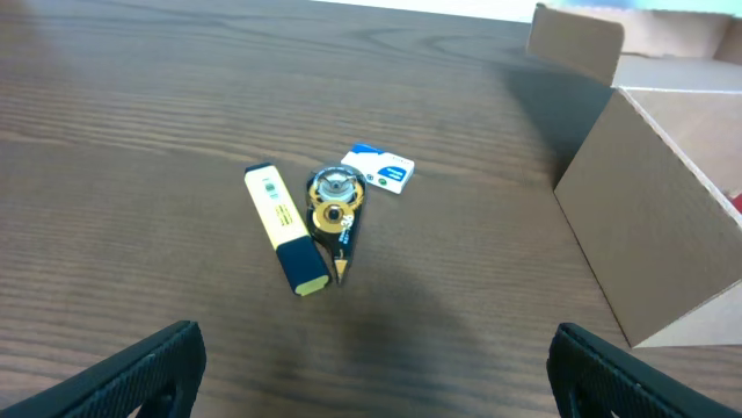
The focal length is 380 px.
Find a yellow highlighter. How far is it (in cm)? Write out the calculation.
Position in the image: (305, 268)
Edges: (269, 236), (302, 219)
Span in the image = √((302 − 269)² + (236 − 219)²) = 37 px
Actual span ≈ 2.4 cm
Depth = focal length × actual span ÷ span in the image = 380 × 2.4 ÷ 37 = 24.6 cm
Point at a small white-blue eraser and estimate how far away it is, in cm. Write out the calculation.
Position in the image: (387, 168)
Edges: (347, 155), (408, 178)
Span in the image = √((408 − 347)² + (178 − 155)²) = 65 px
Actual span ≈ 5.3 cm
Depth = focal length × actual span ÷ span in the image = 380 × 5.3 ÷ 65 = 31.0 cm
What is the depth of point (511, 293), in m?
0.25
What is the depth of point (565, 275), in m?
0.26
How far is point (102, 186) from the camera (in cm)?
28.5
